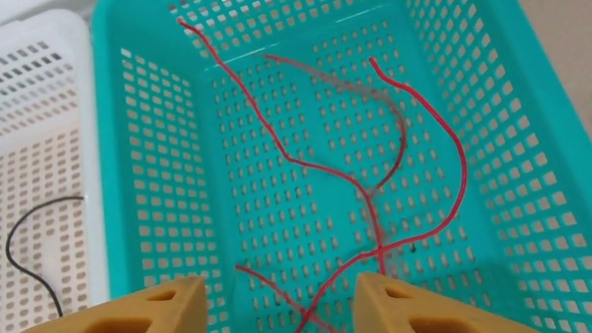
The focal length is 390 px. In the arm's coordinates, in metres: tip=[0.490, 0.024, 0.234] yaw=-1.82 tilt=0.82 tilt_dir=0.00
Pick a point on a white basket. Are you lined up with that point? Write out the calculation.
White basket: pixel (22, 151)
Spot straight below the gripper: (357, 285)
Offset right in the picture: about -0.339 m
Offset up in the picture: about 0.131 m
Picture right, in the arm's axes = (cos(yaw), sin(yaw)) = (cos(-1.82), sin(-1.82)) = (-0.247, -0.969)
Picture up, in the arm's axes = (-sin(yaw), cos(yaw)) = (0.969, -0.247)
Move = offset right * picture right + offset up * picture up = -0.339 * (-0.247, -0.969) + 0.131 * (0.969, -0.247) = (0.211, 0.296) m
Goal = tip + move = (0.490, 0.024) + (0.211, 0.296) = (0.701, 0.320) m
Length of the move = sqrt(0.211^2 + 0.296^2) = 0.364 m
Lined up (within 0.02 m)? 0.364 >= 0.02, so no
